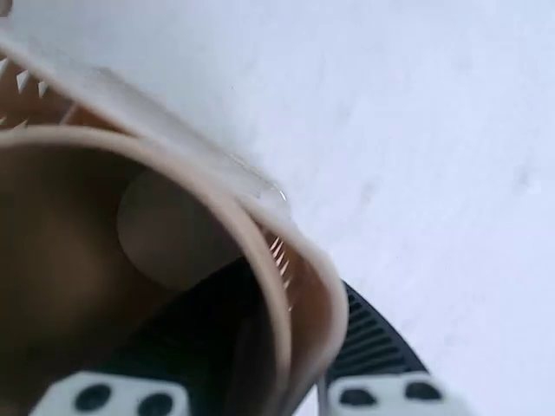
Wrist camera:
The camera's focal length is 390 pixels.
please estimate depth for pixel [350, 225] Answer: 8.7 inches
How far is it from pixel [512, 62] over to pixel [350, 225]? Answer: 4.7 inches
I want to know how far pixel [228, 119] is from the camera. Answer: 8.2 inches
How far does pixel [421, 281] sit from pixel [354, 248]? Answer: 1.7 inches
